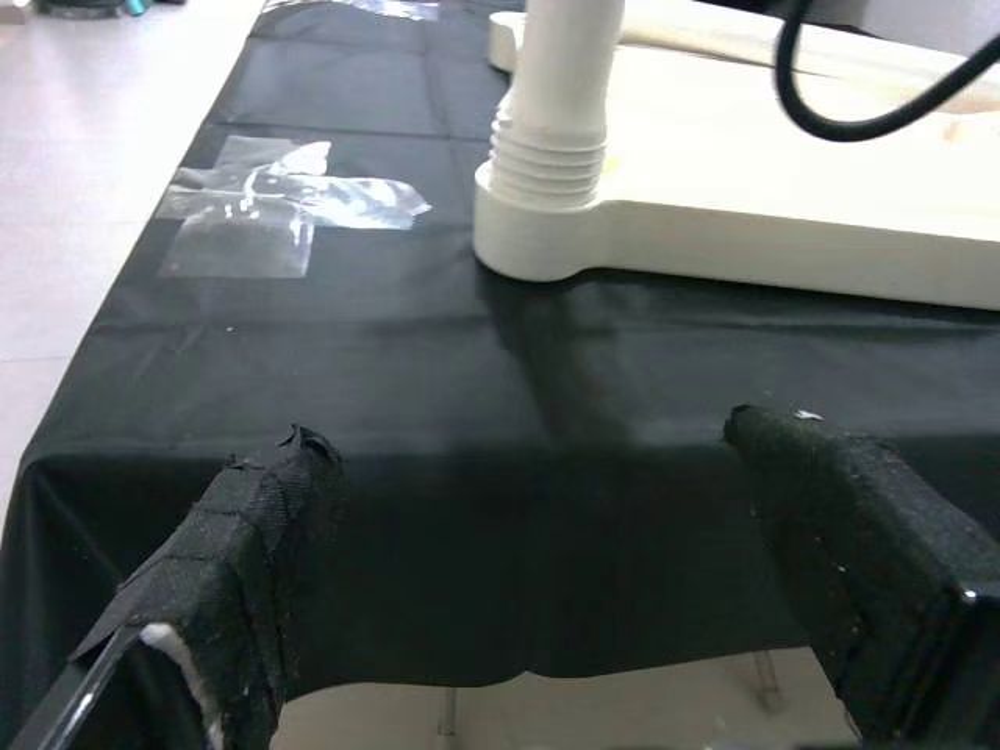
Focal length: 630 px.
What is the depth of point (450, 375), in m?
0.233
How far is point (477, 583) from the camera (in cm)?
23.5
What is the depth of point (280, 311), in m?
0.250
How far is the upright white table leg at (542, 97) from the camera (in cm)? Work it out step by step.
Physical span ≈ 4.1 cm
Edge pixels: (507, 92), (604, 108)
Apparent span = √((604 - 507)² + (108 - 92)²) = 98 px
Depth = focal length · physical span / apparent span = 630 · 4.1 / 98 = 26.4 cm
